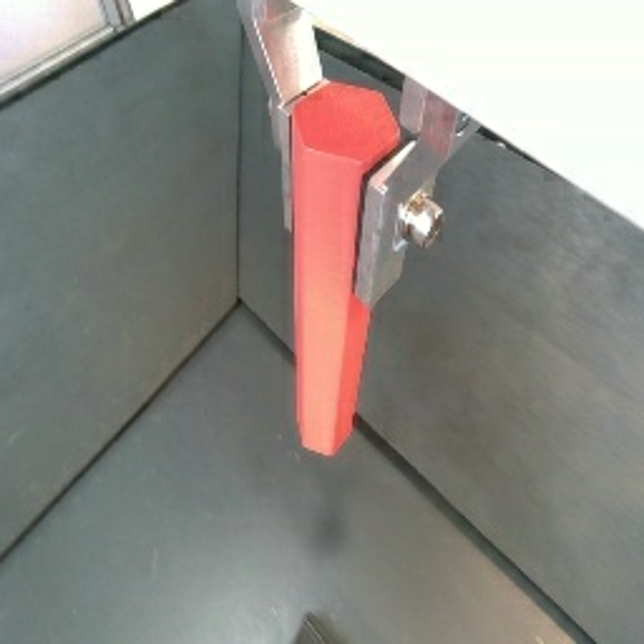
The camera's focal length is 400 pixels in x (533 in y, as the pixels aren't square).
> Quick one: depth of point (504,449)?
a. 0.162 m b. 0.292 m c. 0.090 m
b. 0.292 m
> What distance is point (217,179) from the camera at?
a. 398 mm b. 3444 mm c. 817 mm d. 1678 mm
a. 398 mm
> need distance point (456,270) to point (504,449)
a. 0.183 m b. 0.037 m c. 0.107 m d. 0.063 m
c. 0.107 m
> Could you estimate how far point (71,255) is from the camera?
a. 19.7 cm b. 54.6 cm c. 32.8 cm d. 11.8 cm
c. 32.8 cm
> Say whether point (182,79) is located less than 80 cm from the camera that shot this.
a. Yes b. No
a. Yes
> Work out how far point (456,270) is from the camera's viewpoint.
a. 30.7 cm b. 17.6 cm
a. 30.7 cm
